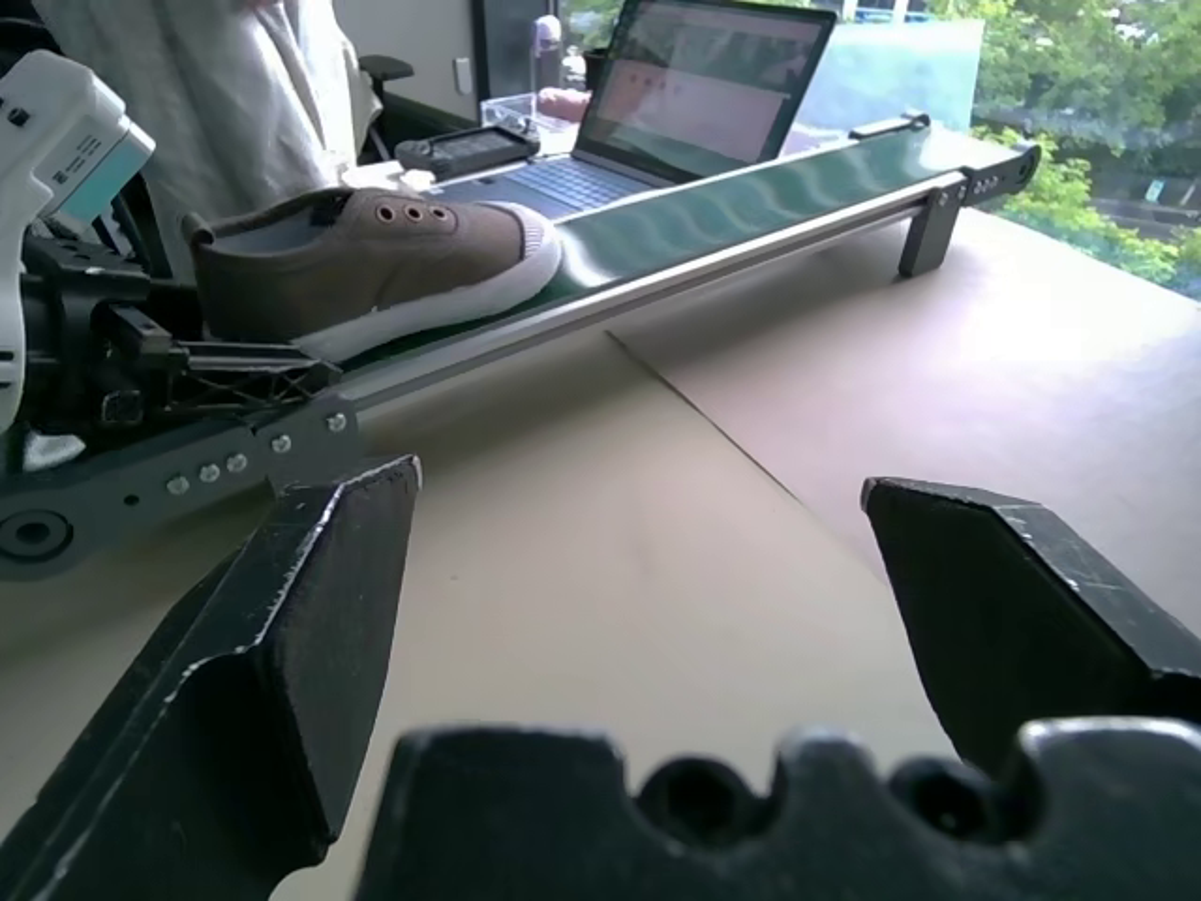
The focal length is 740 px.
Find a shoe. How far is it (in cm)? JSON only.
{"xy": [340, 271], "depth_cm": 24.7}
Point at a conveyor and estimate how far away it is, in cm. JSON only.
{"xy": [156, 483], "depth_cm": 22.5}
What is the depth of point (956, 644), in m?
0.081
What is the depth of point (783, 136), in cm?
61.5
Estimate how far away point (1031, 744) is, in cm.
5.0
